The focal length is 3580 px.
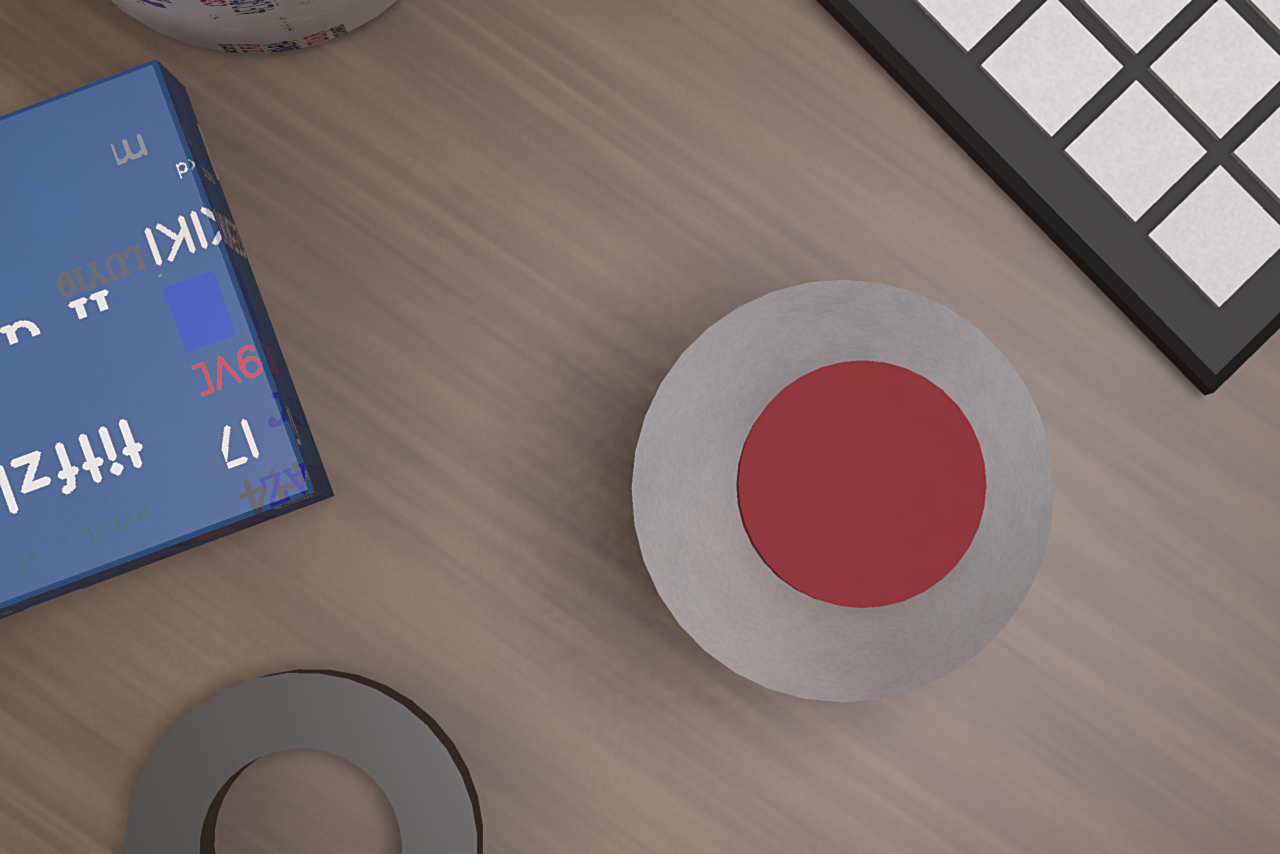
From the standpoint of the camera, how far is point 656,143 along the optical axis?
58.7 cm

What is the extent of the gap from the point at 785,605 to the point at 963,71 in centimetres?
14.5

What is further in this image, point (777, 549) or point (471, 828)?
point (471, 828)

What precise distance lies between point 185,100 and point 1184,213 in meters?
0.161

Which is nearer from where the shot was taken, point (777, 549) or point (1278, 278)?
point (777, 549)

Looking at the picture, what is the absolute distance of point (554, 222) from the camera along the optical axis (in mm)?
586

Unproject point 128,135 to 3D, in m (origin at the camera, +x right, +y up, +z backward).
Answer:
(-0.079, 0.045, -0.552)

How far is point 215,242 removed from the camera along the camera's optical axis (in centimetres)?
55.1

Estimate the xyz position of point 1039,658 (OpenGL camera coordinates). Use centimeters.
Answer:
(6.5, -3.8, -58.3)

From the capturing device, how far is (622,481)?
585mm

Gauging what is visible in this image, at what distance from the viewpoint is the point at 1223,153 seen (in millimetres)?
572

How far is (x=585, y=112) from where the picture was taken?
0.587 metres

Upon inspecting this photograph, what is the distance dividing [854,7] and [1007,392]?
0.391ft

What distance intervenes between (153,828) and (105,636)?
0.121ft

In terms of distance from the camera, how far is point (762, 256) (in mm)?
586

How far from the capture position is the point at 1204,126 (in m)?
0.572

